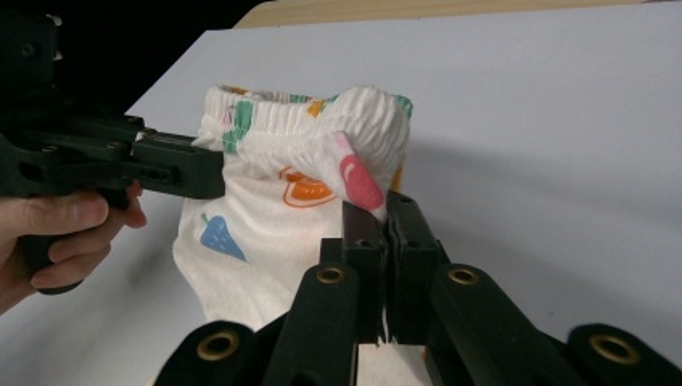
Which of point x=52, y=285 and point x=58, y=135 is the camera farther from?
point x=52, y=285
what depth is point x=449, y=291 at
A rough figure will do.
6 centimeters
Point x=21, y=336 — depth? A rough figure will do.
28 centimeters
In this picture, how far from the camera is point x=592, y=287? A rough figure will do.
12 centimeters
